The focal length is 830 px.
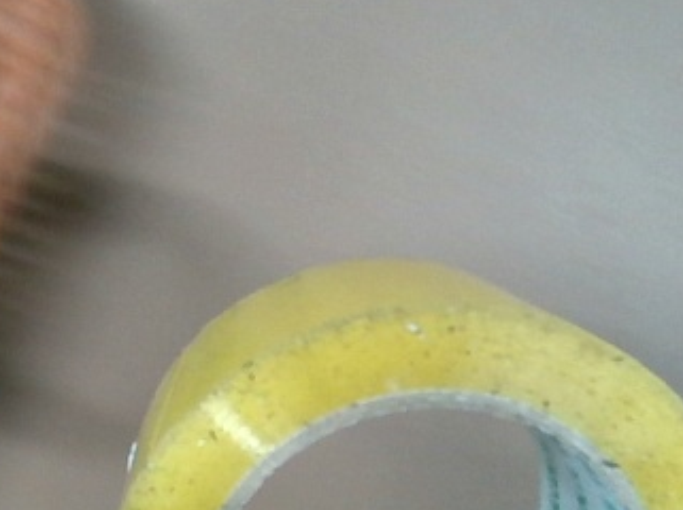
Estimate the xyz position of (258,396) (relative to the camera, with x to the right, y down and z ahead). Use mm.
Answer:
(-13, 23, 130)

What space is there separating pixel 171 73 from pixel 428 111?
9.9 centimetres

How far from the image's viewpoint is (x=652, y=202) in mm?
344

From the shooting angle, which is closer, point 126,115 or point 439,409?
point 126,115

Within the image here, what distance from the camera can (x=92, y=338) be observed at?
12.56 inches

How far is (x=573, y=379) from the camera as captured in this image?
136 millimetres

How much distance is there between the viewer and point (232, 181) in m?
0.32

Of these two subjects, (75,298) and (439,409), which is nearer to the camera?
(75,298)

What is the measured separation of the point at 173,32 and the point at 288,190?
7.4 centimetres

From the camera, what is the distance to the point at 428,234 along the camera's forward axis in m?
0.33

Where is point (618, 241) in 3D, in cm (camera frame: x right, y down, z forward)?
(10.7, -0.5, 34.5)

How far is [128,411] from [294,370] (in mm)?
216

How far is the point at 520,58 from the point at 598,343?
0.693 ft

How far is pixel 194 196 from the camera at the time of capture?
31.7 centimetres

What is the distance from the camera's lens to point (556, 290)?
0.34 m

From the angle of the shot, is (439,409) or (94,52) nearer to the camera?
(94,52)

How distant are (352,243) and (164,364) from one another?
0.09m

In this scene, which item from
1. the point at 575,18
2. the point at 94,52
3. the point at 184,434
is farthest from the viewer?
the point at 575,18

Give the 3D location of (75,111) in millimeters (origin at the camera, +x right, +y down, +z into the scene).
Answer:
(-101, -55, 305)

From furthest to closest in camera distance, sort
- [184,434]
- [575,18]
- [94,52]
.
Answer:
[575,18], [94,52], [184,434]

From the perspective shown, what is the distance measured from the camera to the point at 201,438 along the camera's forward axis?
13.1 cm

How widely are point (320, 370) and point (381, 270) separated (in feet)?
0.18

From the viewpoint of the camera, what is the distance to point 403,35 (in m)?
0.32
